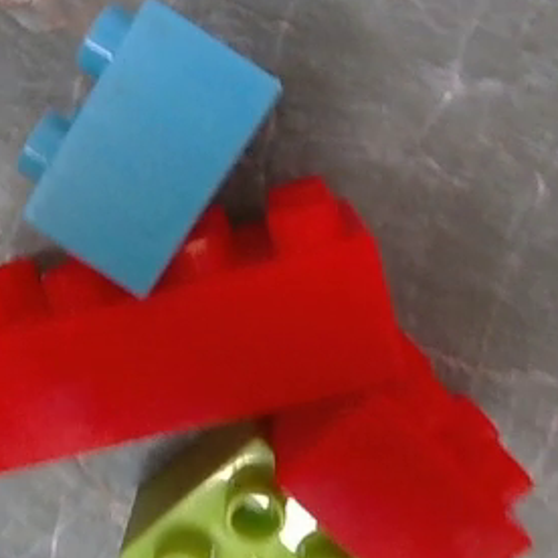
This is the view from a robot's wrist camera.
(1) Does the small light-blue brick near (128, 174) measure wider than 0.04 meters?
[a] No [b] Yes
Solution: a
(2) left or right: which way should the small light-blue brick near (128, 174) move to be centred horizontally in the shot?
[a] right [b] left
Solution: a
